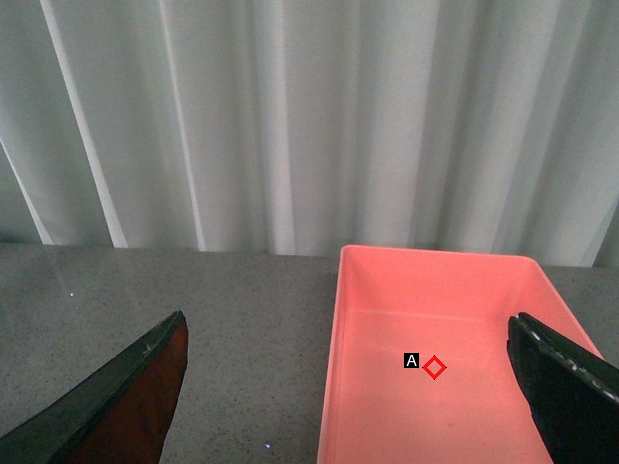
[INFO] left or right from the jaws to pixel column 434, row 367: right
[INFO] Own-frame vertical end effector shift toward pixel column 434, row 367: down
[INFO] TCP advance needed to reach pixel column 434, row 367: 24.2 cm
